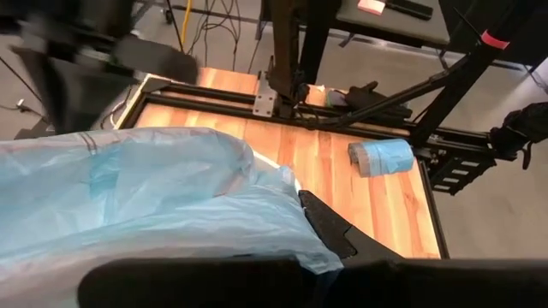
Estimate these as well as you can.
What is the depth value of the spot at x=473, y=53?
20.7 in

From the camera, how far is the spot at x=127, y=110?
26.7 in

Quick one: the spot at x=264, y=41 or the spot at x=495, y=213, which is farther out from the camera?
the spot at x=264, y=41

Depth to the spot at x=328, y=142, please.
28.2 in

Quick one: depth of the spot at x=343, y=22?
33.4 in

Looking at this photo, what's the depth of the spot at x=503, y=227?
59.1 in

